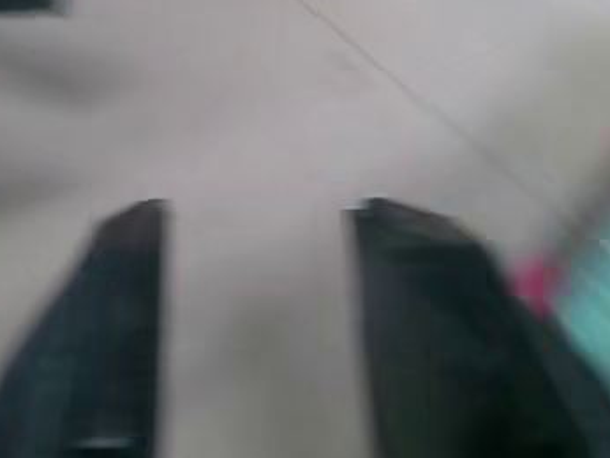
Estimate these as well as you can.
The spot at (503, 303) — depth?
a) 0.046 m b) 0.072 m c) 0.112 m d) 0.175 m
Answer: b
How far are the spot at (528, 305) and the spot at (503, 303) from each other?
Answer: 0.003 m
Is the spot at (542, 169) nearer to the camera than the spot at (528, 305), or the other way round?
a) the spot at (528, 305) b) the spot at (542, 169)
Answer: a
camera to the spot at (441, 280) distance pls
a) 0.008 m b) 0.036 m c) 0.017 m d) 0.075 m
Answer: d
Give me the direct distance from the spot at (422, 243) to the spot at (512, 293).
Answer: 0.011 m
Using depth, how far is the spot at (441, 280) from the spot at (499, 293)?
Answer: 0.006 m
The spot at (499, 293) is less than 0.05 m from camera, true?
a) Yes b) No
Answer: b
